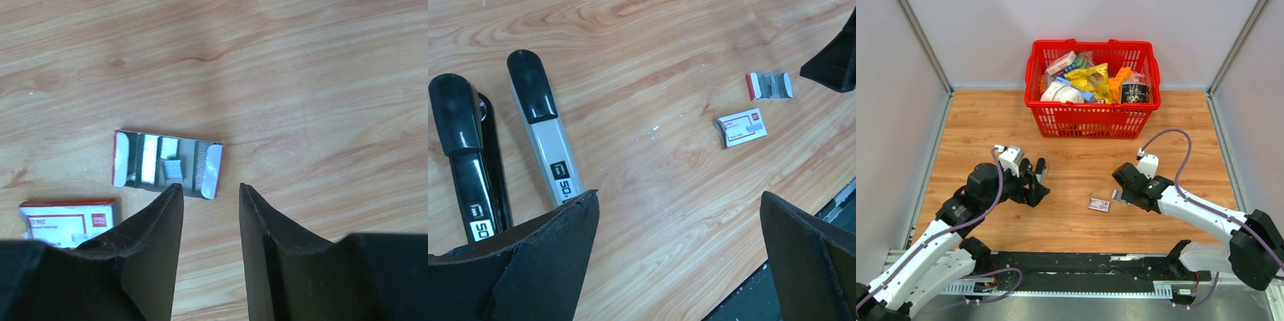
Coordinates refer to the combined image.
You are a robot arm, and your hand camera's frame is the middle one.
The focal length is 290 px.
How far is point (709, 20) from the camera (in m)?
0.402
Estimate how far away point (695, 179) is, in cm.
34.8
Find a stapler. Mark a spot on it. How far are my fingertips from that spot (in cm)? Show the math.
Where the fingertips would meet: at (678, 196), depth: about 14.9 cm
Stapler: at (545, 137), depth: about 25.0 cm
Forward = object depth - fingertip depth = 25.0 - 14.9 = 10.1 cm
Right of the fingertips: about -11.7 cm
Down from the fingertips: about -4.0 cm
Straight-line distance = sqrt(forward^2 + right^2 + down^2) = sqrt(10.1^2 + (-11.7)^2 + (-4.0)^2) = 16.0 cm
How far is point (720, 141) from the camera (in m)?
0.370
